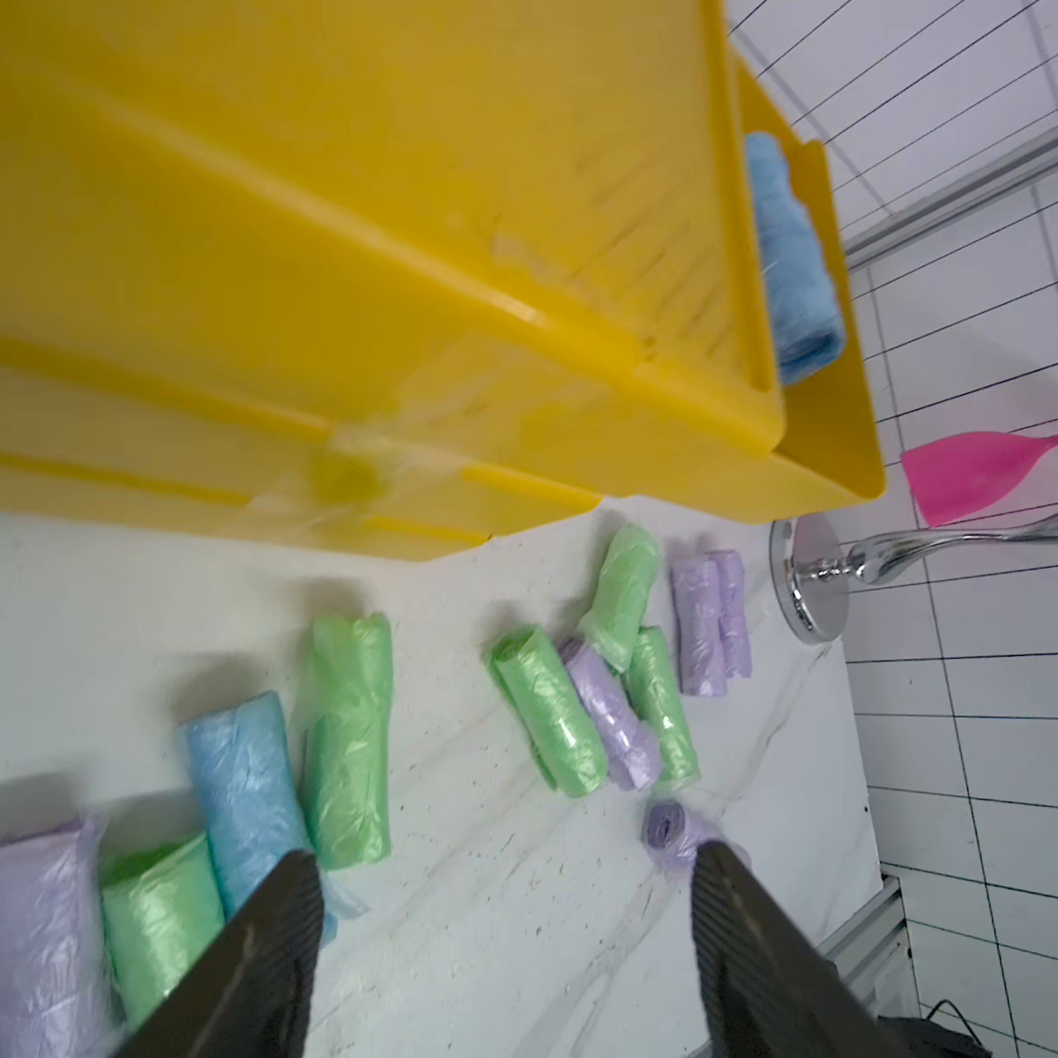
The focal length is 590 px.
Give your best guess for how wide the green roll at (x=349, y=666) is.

3.7 centimeters

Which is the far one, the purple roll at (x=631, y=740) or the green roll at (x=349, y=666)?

The purple roll

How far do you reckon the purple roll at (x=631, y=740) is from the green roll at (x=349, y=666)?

21.7 centimeters

